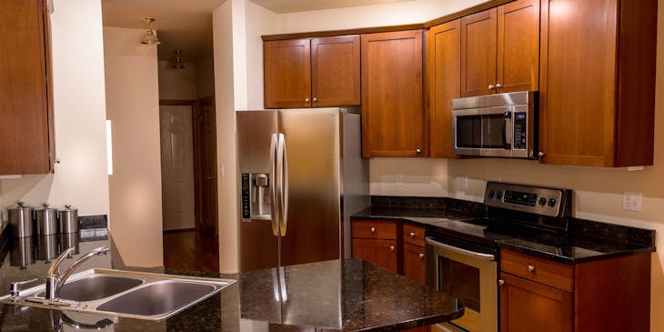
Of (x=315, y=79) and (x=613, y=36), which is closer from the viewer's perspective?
(x=613, y=36)

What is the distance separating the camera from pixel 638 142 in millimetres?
2756

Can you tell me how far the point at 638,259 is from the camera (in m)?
2.80

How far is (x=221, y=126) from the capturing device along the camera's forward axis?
4.66m

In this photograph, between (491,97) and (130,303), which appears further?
(491,97)

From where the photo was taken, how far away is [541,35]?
3.09 metres

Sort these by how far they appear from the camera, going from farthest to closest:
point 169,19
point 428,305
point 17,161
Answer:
point 169,19
point 17,161
point 428,305

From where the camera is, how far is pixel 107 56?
532cm

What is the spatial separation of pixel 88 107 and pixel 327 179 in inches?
66.4

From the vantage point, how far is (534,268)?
2828 millimetres

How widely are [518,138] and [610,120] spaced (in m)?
0.59

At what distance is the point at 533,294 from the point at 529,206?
769mm

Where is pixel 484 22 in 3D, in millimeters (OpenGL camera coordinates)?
(1001, 945, -3535)

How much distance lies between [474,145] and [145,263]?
147 inches

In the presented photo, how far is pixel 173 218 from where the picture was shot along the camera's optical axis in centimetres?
814

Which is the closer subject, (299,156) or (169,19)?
(299,156)

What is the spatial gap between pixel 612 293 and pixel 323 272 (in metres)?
1.56

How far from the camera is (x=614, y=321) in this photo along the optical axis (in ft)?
8.98

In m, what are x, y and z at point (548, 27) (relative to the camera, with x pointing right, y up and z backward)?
(1.22, 0.78, -3.04)

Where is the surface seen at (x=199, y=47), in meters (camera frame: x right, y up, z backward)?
(-1.65, 1.48, -6.71)

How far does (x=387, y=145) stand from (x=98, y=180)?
2.11 meters

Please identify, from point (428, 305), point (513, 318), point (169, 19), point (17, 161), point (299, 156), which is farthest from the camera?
point (169, 19)

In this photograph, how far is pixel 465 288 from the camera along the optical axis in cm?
340
